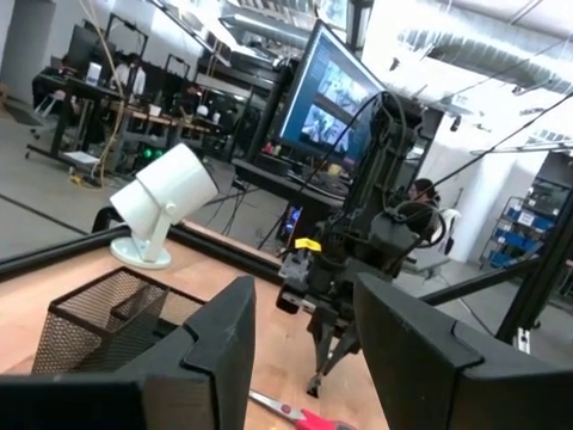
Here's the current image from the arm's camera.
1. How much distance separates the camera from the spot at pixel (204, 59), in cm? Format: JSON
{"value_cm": 467}
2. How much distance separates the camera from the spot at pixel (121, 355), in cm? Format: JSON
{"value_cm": 30}
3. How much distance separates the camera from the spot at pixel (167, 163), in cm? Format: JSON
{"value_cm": 59}
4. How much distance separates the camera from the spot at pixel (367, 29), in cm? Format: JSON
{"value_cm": 365}
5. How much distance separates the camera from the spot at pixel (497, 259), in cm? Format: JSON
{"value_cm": 467}
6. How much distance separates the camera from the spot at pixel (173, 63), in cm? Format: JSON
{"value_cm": 447}
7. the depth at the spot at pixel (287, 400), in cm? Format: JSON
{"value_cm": 42}
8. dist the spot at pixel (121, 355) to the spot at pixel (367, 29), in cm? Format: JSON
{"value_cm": 393}
